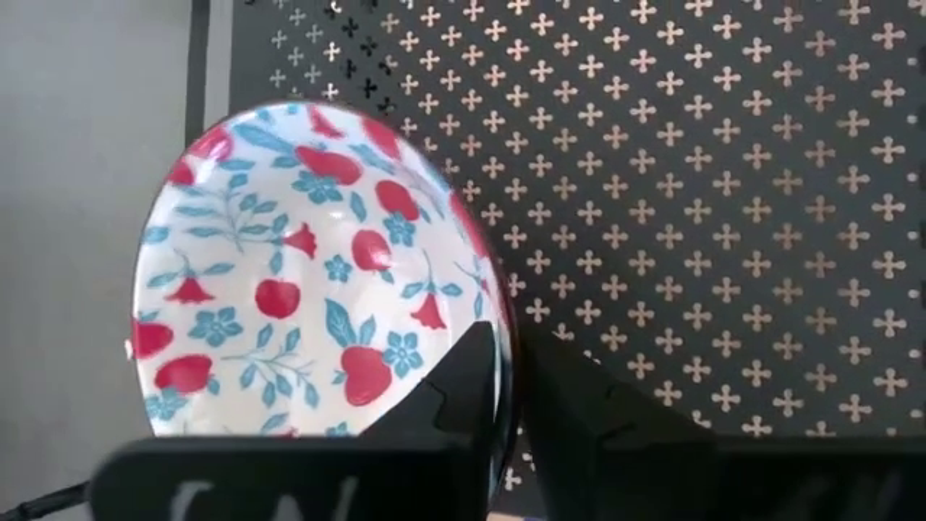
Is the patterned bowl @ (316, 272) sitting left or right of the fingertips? left
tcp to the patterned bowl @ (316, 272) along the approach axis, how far roughly 1.8 inches
